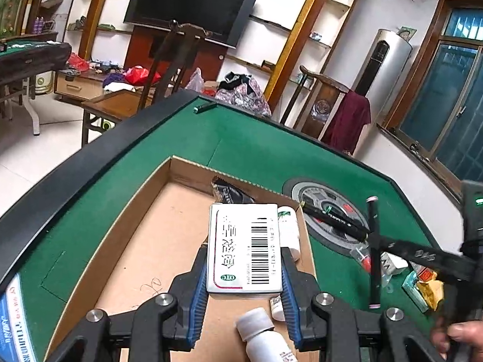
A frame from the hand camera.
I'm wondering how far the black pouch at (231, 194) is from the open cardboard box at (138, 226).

My estimate is 12.1 cm.

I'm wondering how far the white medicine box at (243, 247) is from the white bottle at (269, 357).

My estimate is 11.6 cm.

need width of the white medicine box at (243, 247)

3.3 cm or so.

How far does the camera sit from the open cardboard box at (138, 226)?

24.0 cm.

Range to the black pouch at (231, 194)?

Roughly 29.5 cm.

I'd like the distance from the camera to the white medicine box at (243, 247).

Approximately 10.2 cm.

